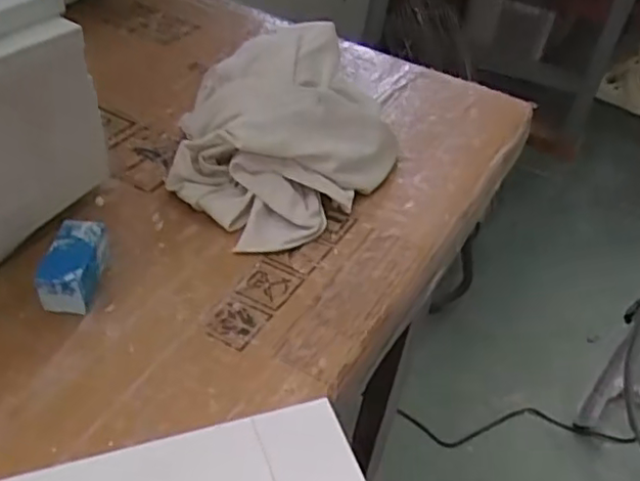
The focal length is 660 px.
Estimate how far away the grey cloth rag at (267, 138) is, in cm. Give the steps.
Edges: (166, 185), (339, 51)
True size ~ 15.2 cm
Apparent size = sqrt((339 - 166)**2 + (185 - 51)**2) = 219 px
Distance from the camera = focal length * true size / apparent size = 660 * 15.2 / 219 = 45.8 cm
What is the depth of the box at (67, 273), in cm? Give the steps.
Edges: (89, 220), (54, 312)
True size ~ 5.5 cm
Apparent size = sqrt((89 - 54)**2 + (312 - 220)**2) = 98 px
Distance from the camera = focal length * true size / apparent size = 660 * 5.5 / 98 = 37.0 cm
